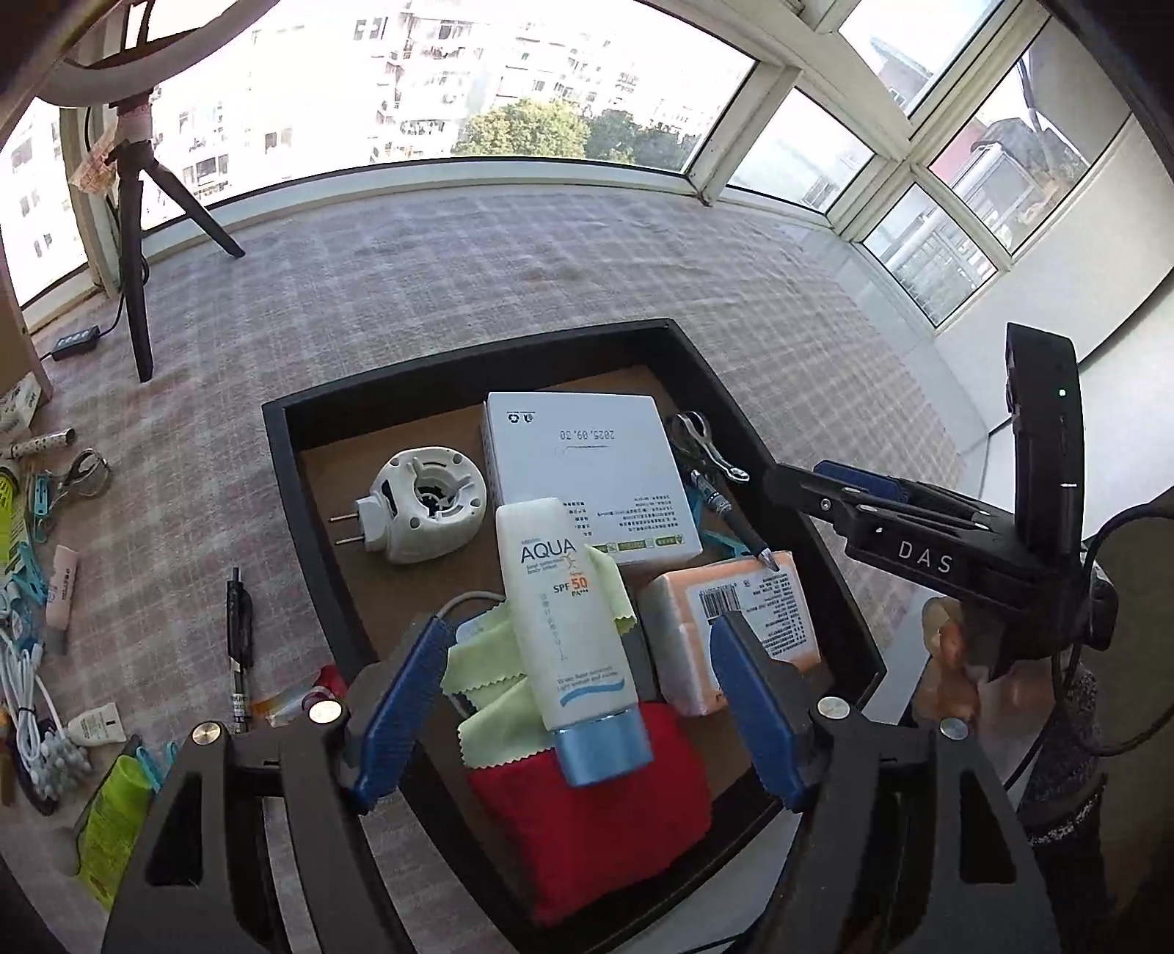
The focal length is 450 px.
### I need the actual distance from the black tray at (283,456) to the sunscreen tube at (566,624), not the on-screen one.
6.7 inches

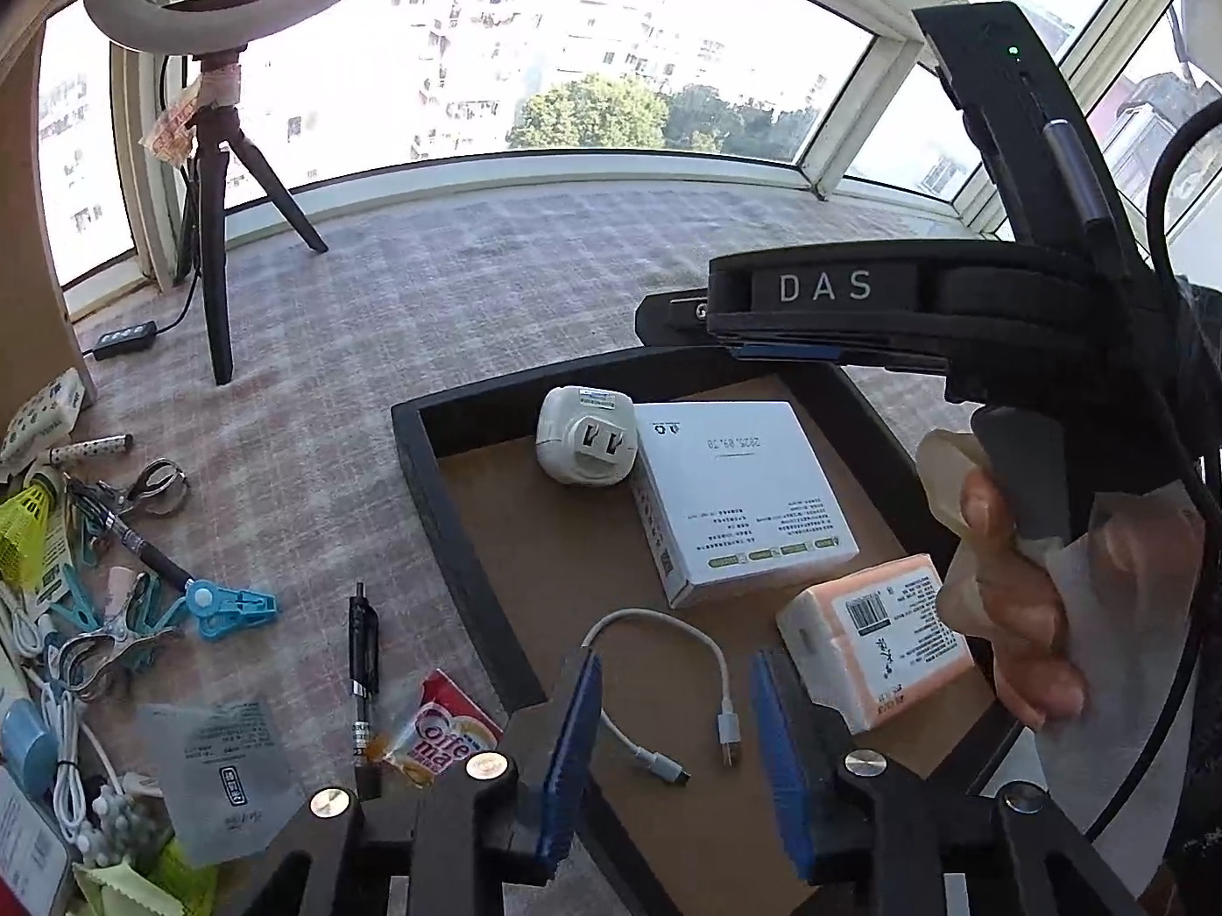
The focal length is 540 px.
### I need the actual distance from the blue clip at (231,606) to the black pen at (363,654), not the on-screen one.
3.0 inches

